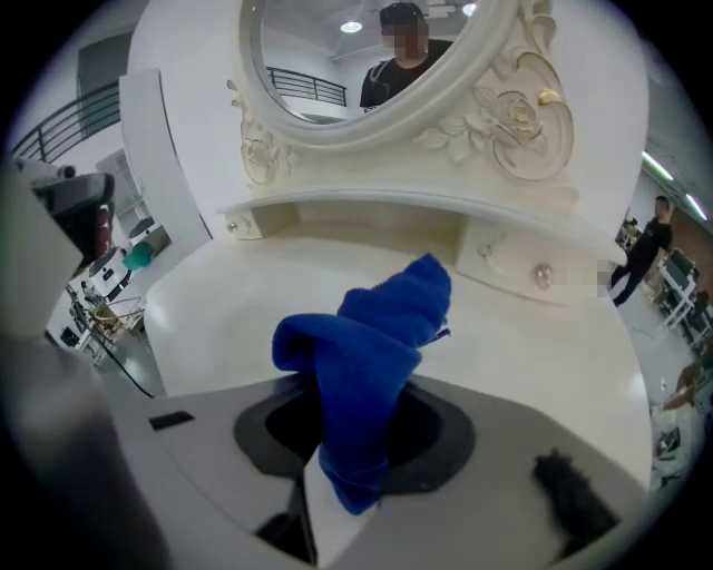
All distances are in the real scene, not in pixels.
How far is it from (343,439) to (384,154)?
1.069 feet

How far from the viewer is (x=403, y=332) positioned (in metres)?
0.08

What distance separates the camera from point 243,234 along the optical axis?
0.36 meters

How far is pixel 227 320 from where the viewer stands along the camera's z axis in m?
0.18

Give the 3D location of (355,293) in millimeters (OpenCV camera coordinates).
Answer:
(-1, 4, 85)

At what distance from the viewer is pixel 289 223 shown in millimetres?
389

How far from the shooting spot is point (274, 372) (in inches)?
5.08

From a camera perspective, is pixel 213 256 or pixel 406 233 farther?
pixel 213 256

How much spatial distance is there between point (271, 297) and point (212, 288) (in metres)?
0.15

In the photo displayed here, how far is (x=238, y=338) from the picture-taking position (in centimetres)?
15.8

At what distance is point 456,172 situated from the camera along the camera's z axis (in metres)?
0.19

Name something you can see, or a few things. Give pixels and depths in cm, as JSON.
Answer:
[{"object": "cloth", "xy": [373, 335], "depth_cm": 7.3}]

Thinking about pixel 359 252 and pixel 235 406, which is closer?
pixel 235 406

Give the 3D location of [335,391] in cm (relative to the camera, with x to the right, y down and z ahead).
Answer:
(-1.0, 4.9, 7.0)

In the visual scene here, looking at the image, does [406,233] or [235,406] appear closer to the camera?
[235,406]

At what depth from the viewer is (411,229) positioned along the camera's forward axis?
0.28m

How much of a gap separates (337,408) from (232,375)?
12.8 cm

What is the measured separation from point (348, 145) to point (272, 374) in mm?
327
